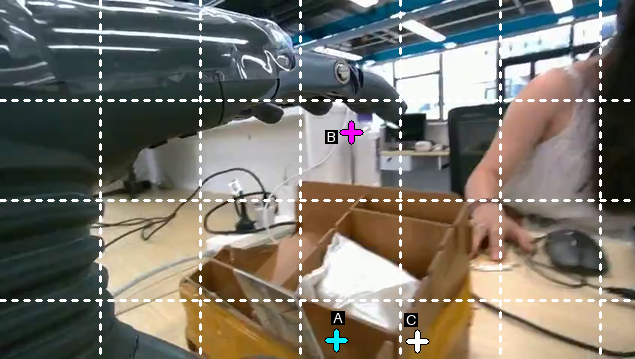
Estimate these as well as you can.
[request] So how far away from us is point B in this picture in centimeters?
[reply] Approximately 58.9cm.
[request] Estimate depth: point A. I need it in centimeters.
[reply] Approximately 17.6cm.
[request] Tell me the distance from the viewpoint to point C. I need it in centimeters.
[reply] Approximately 16.7cm.
